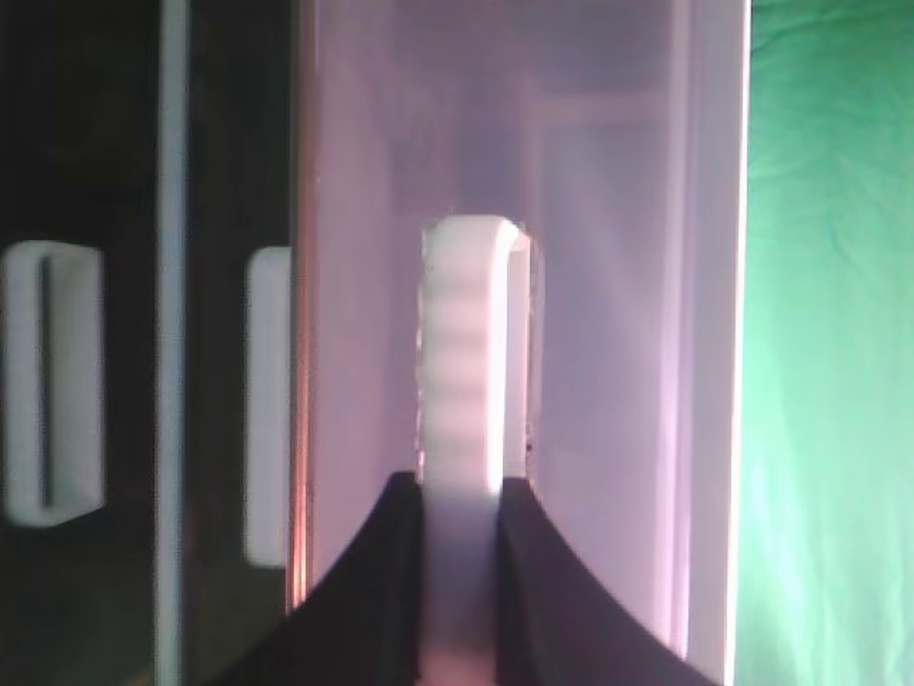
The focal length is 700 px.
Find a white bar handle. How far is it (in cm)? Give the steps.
Location: (62, 422)
Opposite edges: (52, 241), (55, 524)
Size in pixels = sqrt((55 - 52)**2 + (524 - 241)**2) = 283 px
Physical size ~ 9.4 cm
Depth = focal length * physical size / size in pixels = 700 * 9.4 / 283 = 23.3 cm
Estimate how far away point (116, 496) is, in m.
0.252
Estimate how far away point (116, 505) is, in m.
0.252
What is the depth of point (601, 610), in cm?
7.8
